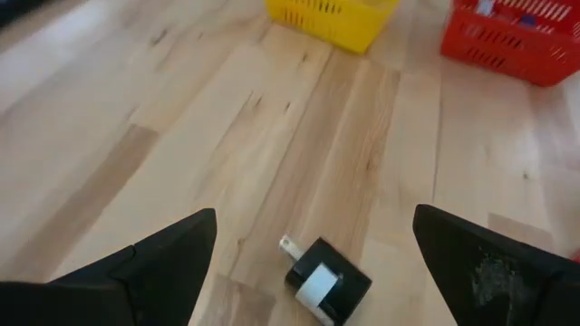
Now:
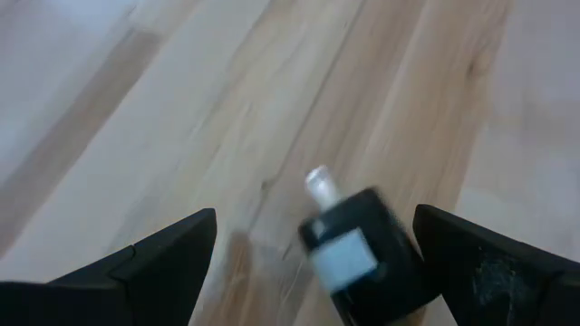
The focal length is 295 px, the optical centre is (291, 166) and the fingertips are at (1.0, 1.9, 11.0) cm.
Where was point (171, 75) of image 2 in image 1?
[167, 162]
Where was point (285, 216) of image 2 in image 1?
[253, 264]
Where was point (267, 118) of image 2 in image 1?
[240, 194]
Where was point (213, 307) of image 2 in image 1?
out of view
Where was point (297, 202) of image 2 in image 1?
[263, 253]
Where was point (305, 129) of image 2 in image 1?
[267, 202]
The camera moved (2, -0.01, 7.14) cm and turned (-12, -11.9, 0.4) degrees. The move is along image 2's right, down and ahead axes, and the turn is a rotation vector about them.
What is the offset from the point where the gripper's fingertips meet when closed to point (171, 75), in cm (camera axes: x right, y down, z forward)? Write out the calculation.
Match in image 1: (167, 162)
Lens distortion: small
Without the rotation = (167, 162) rotated by (12, 11.9, -0.4) degrees = (232, 102)
Disparity in x = 232 - 171 = 61 px
Pixels from centre = 232 - 291 = -59 px
Depth = (focal length * move right - pixels from centre * move ahead) / disparity = (295 * 2 - (-59) * 7.14) / 61 = (590 - (-421.26)) / 61 = 1011.26 / 61 = 16.6 cm
Right of the camera = (x - centre x) * depth / focal length = (171 - 291) * 16.6 / 295 = -6.8 cm
Down from the camera = (y - centre y) * depth / focal length = (75 - 166) * 16.6 / 295 = -5.1 cm
From the fingertips = (right, down, depth) - fingertips = (-6.8, -5.1, 16.6) - (1.0, 1.9, 11.0) = (-7.8, -7.0, 5.6) cm
Between the fingers? no
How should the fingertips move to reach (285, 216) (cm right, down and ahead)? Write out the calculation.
Match in image 1: (253, 264)
Lens distortion: small
Without the rotation = (253, 264) rotated by (12, 11.9, -0.4) degrees = (316, 199)
Disparity in x = 316 - 285 = 31 px
Pixels from centre = 316 - 291 = 25 px
Depth = (focal length * move right - pixels from centre * move ahead) / disparity = (295 * 2 - 25 * 7.14) / 31 = (590 - 178.5) / 31 = 411.5 / 31 = 13.3 cm
Right of the camera = (x - centre x) * depth / focal length = (285 - 291) * 13.3 / 295 = -0.3 cm
Down from the camera = (y - centre y) * depth / focal length = (216 - 166) * 13.3 / 295 = 2.3 cm
From the fingertips = (right, down, depth) - fingertips = (-0.3, 2.3, 13.3) - (1.0, 1.9, 11.0) = (-1.3, 0.4, 2.3) cm
Between the fingers? no
